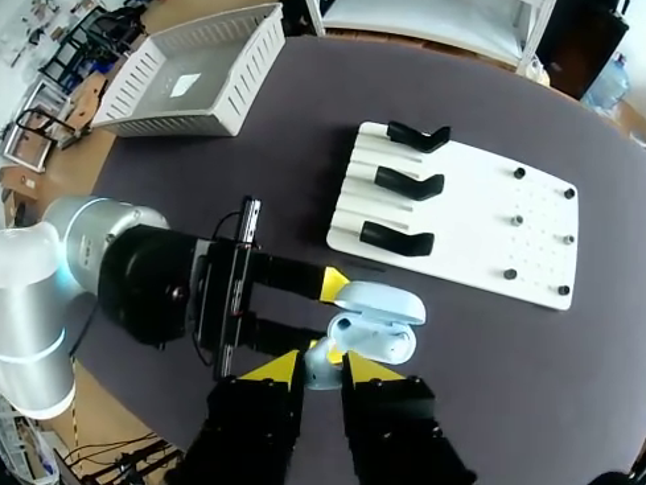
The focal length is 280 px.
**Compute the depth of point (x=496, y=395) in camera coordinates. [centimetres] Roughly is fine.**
23 centimeters

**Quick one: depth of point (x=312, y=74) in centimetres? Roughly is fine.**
36 centimeters

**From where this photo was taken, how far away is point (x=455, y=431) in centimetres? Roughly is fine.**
23 centimeters

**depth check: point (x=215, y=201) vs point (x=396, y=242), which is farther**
Point (x=215, y=201)

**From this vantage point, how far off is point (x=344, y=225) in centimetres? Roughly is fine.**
29 centimeters

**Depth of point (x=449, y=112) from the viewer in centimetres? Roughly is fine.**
31 centimeters

